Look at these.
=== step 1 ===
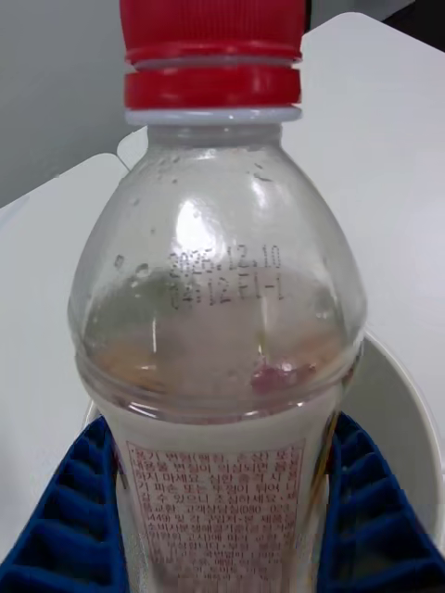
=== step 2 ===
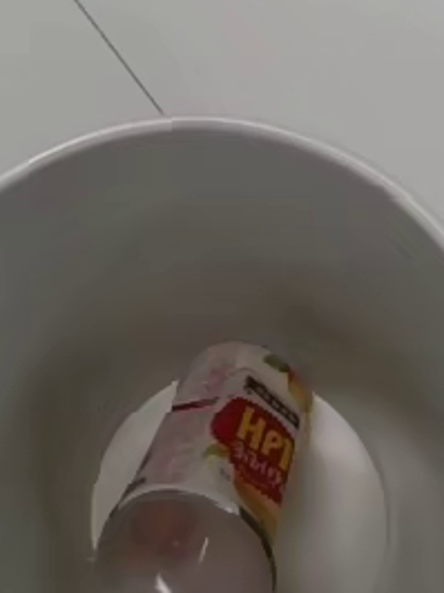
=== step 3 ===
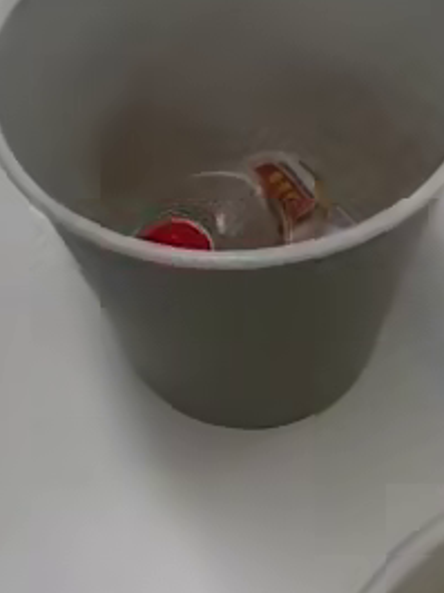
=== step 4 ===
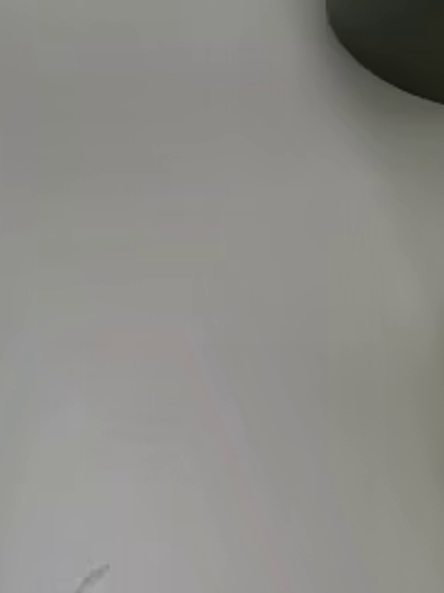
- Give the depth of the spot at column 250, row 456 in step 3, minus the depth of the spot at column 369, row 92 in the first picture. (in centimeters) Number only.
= -14.7
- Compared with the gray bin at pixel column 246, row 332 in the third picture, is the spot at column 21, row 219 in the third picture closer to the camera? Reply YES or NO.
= NO.
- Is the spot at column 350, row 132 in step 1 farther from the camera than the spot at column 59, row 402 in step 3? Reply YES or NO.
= YES.
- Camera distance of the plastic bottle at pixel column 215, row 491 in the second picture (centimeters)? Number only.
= 33.3
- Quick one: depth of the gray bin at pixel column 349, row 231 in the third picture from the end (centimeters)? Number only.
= 31.4
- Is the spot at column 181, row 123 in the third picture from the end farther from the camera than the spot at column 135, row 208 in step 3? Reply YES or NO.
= NO.
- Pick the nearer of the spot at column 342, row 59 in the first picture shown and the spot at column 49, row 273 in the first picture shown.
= spot at column 49, row 273 in the first picture shown
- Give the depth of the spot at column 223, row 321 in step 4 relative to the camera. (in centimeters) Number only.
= 42.5
